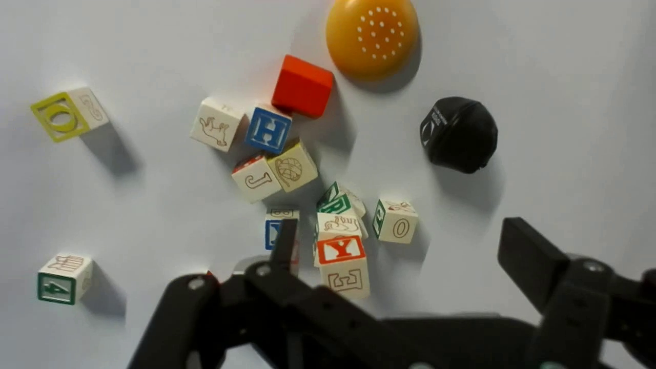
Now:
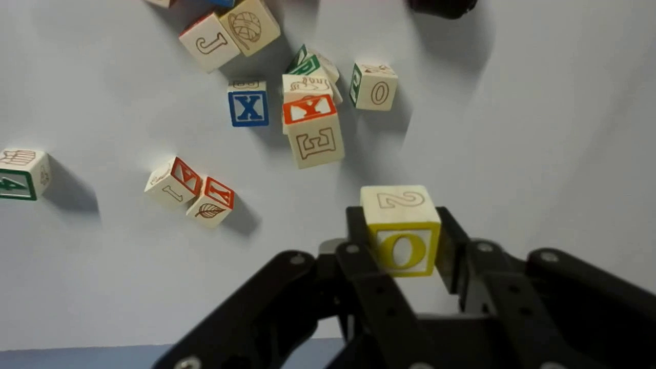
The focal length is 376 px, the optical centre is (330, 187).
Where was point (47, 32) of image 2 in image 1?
[122, 161]
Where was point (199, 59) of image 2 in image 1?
[245, 192]
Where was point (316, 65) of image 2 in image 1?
[347, 205]
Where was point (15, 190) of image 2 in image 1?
[58, 294]
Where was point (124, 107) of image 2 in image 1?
[171, 225]
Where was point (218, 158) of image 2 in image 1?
hidden
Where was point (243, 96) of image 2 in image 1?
[278, 223]
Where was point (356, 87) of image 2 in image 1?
[380, 221]
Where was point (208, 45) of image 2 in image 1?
[255, 181]
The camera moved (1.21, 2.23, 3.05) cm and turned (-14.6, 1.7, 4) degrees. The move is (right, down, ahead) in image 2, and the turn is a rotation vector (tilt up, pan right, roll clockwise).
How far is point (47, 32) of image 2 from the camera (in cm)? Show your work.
Match in image 1: (122, 161)
Lens distortion: small
Corrected for the turn = (122, 161) rotated by (14.6, -1.7, -4) degrees = (92, 76)
Disparity in x = 92 − 47 = 45 px
Pixels from centre = 92 − 330 = -238 px
Depth = (focal length × move right − pixels from centre × move ahead) ÷ disparity = (376 × 1.21 − (-238) × 3.05) ÷ 45 = (454.96 − (-725.9)) ÷ 45 = 1180.86 ÷ 45 = 26.2 cm
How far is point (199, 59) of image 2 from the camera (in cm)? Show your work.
Match in image 1: (245, 192)
Lens distortion: small
Corrected for the turn = (245, 192) rotated by (14.6, -1.7, -4) degrees = (228, 101)
Disparity in y = 101 − 59 = 42 px
Pixels from centre = 101 − 187 = -86 px
Depth = (focal length × move down − pixels from centre × move ahead) ÷ disparity = (376 × 2.23 − (-86) × 3.05) ÷ 42 = (838.48 − (-262.3)) ÷ 42 = 1100.78 ÷ 42 = 26.2 cm
